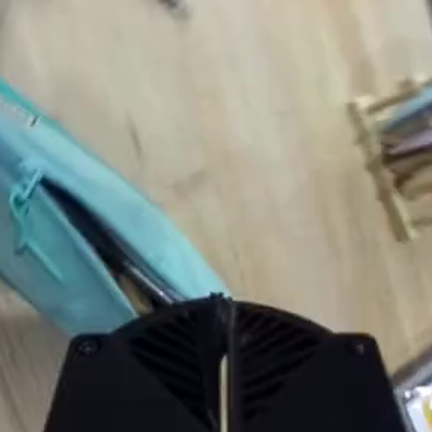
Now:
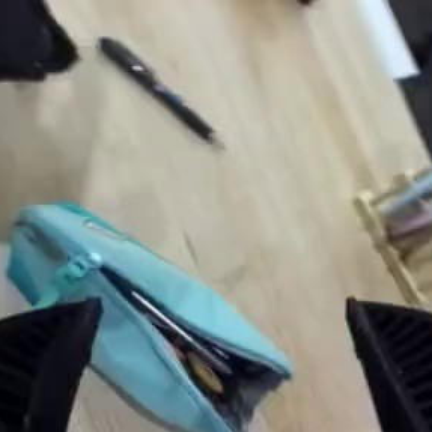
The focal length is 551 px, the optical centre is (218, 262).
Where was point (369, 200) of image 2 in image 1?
[366, 107]
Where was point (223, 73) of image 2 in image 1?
out of view
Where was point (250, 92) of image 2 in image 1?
out of view
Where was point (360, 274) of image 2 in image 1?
[344, 198]
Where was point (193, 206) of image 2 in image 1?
[144, 89]
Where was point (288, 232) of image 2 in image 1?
[262, 136]
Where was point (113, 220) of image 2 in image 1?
[35, 93]
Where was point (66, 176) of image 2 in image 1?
out of view
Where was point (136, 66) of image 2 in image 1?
out of view
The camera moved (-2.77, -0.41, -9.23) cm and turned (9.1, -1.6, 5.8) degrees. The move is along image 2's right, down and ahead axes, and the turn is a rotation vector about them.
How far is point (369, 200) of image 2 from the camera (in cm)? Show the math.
Same point in image 1: (366, 107)
Lens distortion: small
Without the rotation = (366, 107) rotated by (-9.1, 1.6, -5.8) degrees = (366, 183)
Parallax in y = 183 − 200 = -17 px
Pixels from centre = 183 − 262 = -79 px
Depth = (focal length × move down − pixels from centre × move ahead) / parallax = (551 × (-0.41) − (-79) × (-9.23)) / (-17) = (-225.91 − 729.17) / (-17) = -955.08 / (-17) = 56.2 cm
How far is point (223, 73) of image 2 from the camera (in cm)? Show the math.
Same point in image 1: out of view, so can't triangulate
Estimated depth ≈ 53.8 cm
